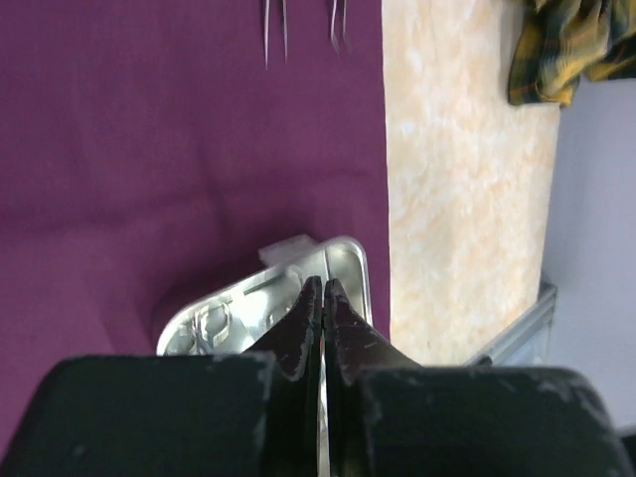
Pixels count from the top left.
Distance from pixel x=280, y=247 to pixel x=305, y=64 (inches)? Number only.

5.1

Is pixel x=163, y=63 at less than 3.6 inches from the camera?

No.

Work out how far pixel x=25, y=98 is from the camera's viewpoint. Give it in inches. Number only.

7.3

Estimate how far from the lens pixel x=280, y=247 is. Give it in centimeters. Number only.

28.2

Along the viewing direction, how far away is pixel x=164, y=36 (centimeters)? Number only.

21.2

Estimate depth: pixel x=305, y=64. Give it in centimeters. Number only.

26.8

